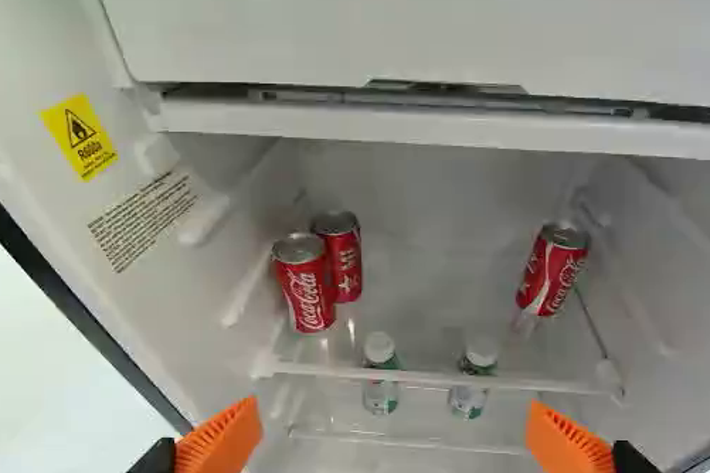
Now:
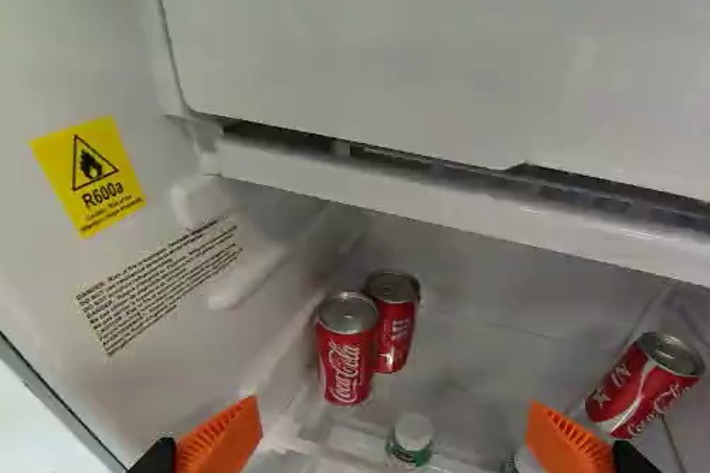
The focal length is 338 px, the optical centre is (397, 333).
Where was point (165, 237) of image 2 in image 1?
[137, 183]
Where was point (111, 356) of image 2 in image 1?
[119, 274]
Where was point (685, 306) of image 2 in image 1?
[584, 203]
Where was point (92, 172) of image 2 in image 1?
[80, 134]
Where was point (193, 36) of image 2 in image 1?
[130, 25]
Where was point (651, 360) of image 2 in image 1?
[549, 243]
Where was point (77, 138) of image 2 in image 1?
[67, 110]
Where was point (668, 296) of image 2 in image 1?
[570, 199]
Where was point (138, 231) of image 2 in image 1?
[117, 178]
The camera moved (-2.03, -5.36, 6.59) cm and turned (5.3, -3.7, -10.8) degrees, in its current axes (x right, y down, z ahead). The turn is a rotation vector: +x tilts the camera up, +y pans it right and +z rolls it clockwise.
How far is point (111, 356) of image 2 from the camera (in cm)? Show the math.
In image 1: (119, 274)
Lens distortion: small
Corrected for the turn = (119, 274) rotated by (-5.3, 3.7, 10.8) degrees = (170, 262)
Shift in y = 262 - 356 = -94 px
Pixels from centre = 262 - 333 = -71 px
Depth = (focal length * move down - pixels from centre * move ahead) / shift = (338 * (-5.36) - (-71) * 6.59) / (-94) = (-1811.68 - (-467.89)) / (-94) = -1343.79 / (-94) = 14.3 cm
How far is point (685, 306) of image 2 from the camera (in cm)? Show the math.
In image 1: (584, 203)
Lens distortion: small
Corrected for the turn = (584, 203) rotated by (-5.3, 3.7, 10.8) degrees = (627, 273)
Shift in x = 627 - 685 = -58 px
Pixels from centre = 627 - 397 = 230 px
Depth = (focal length * move right - pixels from centre * move ahead) / shift = (338 * (-2.03) - 230 * 6.59) / (-58) = (-686.14 - 1515.7) / (-58) = -2201.84 / (-58) = 38.0 cm
